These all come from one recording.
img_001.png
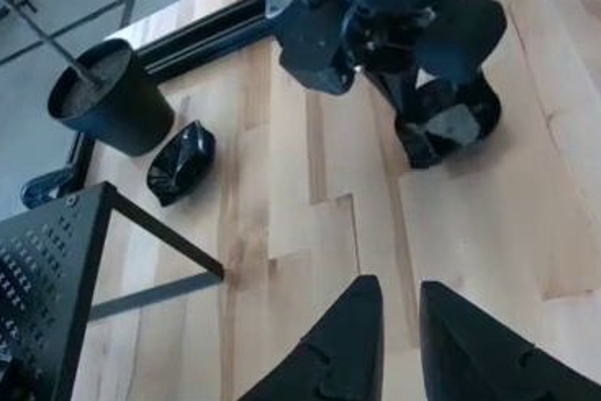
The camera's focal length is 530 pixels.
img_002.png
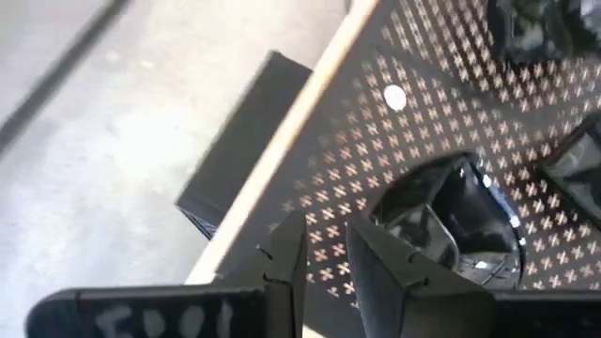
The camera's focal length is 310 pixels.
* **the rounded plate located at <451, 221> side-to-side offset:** right: 69 mm
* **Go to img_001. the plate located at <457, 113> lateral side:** right
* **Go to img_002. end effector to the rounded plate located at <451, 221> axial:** 47 mm
